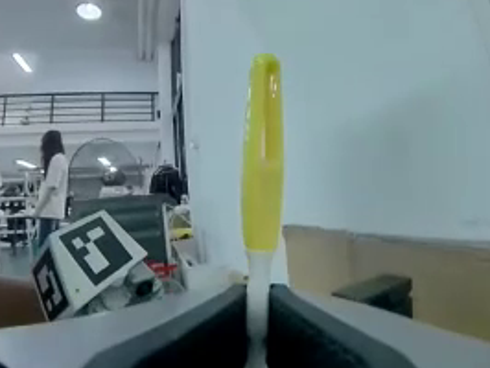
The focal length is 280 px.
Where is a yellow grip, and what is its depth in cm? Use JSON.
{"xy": [262, 113], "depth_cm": 11.6}
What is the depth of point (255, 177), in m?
0.114
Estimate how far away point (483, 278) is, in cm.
28.0
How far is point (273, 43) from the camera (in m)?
0.854
